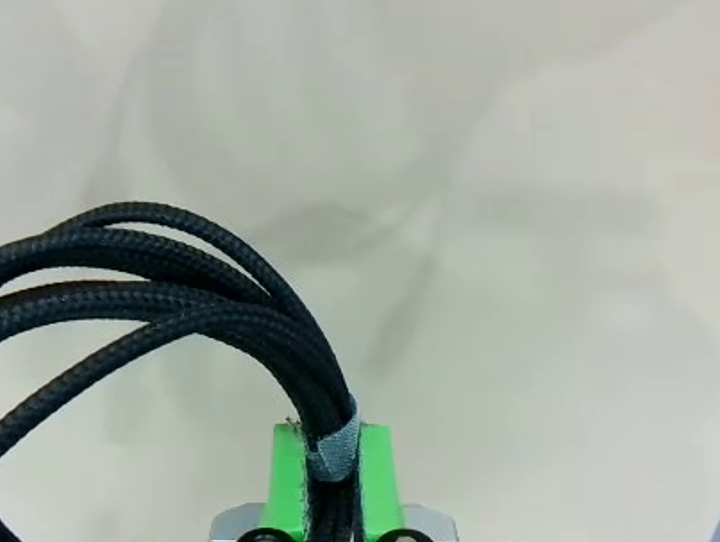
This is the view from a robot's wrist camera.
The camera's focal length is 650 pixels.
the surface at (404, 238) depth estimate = 26.1 cm
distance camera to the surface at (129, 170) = 23.5 cm
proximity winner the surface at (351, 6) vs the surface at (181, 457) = The surface at (351, 6)
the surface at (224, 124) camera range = 23.5 cm
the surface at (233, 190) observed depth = 24.4 cm
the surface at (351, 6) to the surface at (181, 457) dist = 20.6 cm
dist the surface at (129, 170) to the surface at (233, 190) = 4.1 cm
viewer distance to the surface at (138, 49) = 22.0 cm
